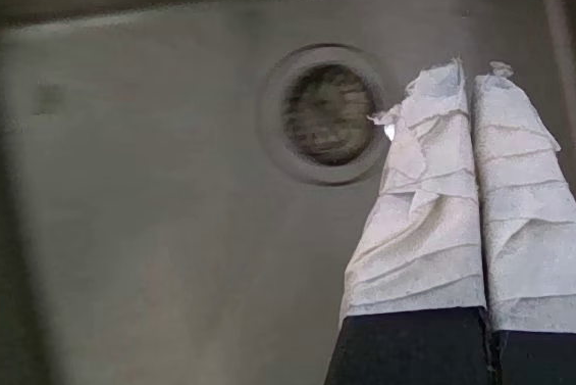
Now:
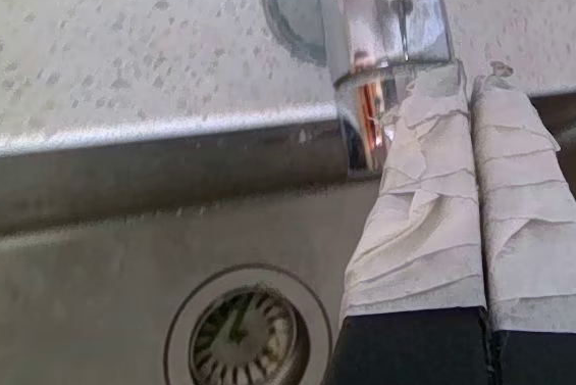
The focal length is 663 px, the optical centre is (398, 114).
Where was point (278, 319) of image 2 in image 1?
[350, 92]
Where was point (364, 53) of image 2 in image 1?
out of view
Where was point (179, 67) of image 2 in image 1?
out of view
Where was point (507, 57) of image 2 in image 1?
out of view
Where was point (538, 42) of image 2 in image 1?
out of view
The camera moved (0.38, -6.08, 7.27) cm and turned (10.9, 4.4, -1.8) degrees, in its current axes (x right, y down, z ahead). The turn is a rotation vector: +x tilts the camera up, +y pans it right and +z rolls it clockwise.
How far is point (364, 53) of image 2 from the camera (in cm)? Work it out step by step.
Same point in image 1: out of view, so can't triangulate
Depth by eye ≈ 22.4 cm
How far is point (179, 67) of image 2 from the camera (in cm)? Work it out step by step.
Same point in image 1: out of view, so can't triangulate
Depth by eye ≈ 24.5 cm
